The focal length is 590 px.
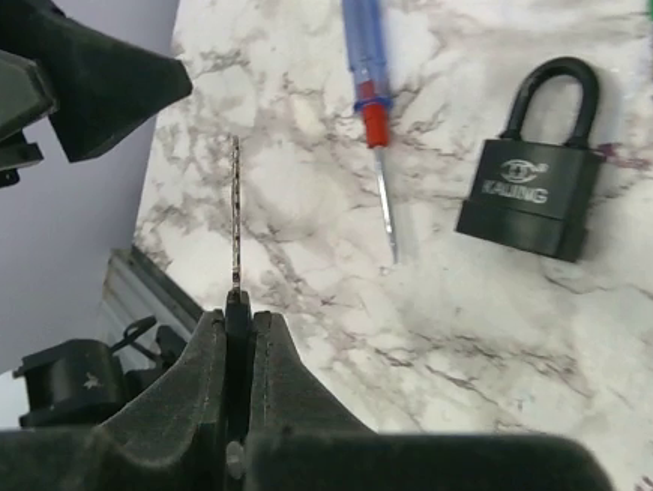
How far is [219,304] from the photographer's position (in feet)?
1.709

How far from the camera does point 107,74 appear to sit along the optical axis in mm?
237

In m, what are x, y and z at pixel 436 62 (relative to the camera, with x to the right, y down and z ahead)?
(0.063, -0.106, 0.346)

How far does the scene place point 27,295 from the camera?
0.690 meters

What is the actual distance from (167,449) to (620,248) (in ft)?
0.789

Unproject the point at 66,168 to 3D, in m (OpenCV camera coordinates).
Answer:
(-0.306, -0.091, 0.670)

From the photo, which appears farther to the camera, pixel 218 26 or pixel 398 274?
pixel 218 26

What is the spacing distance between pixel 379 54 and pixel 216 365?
304 millimetres

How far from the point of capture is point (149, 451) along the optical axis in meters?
0.067

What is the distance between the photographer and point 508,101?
0.308 m

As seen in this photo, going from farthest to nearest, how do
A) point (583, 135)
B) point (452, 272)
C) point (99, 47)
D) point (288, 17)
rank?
point (288, 17)
point (452, 272)
point (583, 135)
point (99, 47)

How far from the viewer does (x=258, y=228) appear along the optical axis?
18.91 inches

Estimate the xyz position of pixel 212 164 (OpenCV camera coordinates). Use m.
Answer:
(-0.108, -0.076, 0.550)

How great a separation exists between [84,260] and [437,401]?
0.540 metres

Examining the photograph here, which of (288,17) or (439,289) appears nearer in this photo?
(439,289)

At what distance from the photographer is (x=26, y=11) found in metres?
0.244

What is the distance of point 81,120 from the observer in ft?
0.813

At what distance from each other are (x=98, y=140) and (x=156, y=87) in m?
0.039

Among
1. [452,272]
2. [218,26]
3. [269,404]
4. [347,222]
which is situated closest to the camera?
[269,404]

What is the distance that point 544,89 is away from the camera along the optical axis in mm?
293

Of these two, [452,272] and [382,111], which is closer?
[452,272]

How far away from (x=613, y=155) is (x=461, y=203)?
0.264 ft

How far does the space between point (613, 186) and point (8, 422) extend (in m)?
0.414
